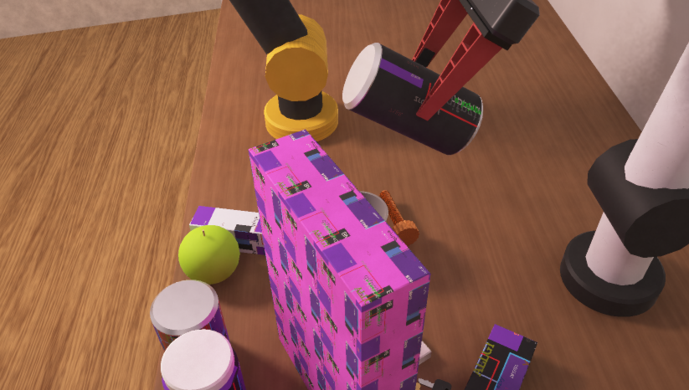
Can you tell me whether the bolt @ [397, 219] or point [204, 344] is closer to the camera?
Point [204, 344].
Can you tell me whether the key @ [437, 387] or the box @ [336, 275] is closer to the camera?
The box.
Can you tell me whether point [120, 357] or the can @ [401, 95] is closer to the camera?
The can @ [401, 95].
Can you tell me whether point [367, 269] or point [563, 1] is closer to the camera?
Point [367, 269].
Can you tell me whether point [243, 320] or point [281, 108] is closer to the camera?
Point [243, 320].
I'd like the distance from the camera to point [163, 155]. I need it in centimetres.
Depth: 247.0 centimeters.
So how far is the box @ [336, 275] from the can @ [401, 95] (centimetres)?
approx 18.4 centimeters
